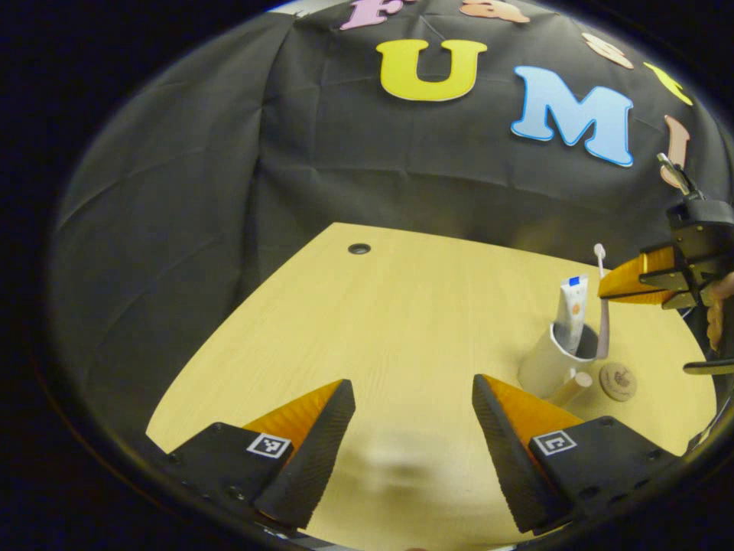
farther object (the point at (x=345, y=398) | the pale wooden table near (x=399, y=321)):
The pale wooden table near (x=399, y=321).
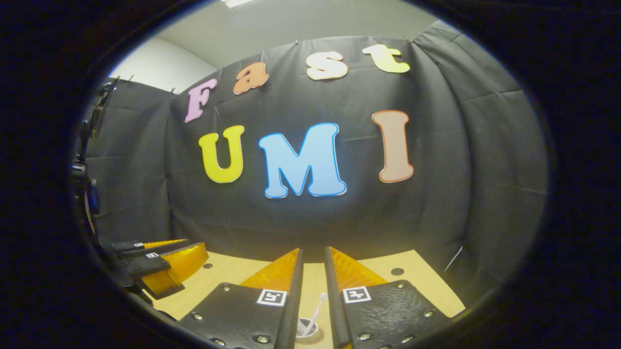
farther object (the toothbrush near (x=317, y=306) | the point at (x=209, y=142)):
The point at (x=209, y=142).
